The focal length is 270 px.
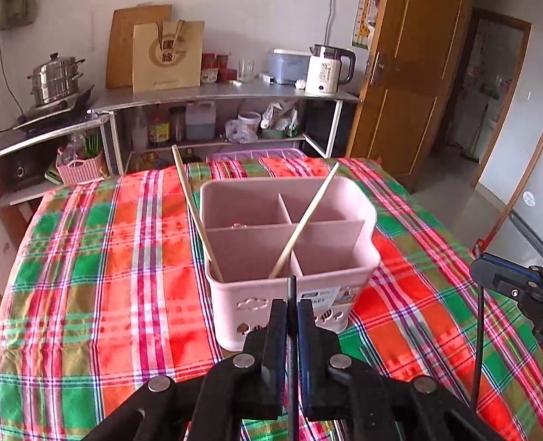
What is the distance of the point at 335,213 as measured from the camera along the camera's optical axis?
281 mm

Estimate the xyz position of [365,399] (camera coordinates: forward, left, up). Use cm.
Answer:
(5.8, -2.4, -4.7)

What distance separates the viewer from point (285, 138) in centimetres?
152.2

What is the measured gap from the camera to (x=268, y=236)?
230mm

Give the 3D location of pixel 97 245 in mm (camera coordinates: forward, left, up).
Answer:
(343, 259, -33)

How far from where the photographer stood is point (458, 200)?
2094 millimetres

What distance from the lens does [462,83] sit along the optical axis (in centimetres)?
249.3

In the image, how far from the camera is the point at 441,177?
2.388m

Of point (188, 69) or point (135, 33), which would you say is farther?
point (188, 69)

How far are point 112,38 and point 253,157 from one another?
3.378 ft

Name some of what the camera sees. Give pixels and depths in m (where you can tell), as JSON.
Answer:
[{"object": "pink divided utensil basket", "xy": [354, 250], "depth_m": 0.257}, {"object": "thin black chopstick", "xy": [292, 369]}, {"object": "plaid-covered table", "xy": [97, 281], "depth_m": 0.297}, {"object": "metal shelf", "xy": [226, 95], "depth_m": 1.012}]

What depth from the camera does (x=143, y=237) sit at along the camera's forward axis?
0.365 m

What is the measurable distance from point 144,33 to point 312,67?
2.474 ft

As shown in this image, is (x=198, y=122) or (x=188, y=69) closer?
(x=188, y=69)

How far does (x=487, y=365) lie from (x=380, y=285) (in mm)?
195

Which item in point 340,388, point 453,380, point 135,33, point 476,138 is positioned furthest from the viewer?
point 476,138

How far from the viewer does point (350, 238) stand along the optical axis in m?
0.251

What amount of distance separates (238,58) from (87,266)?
1366mm
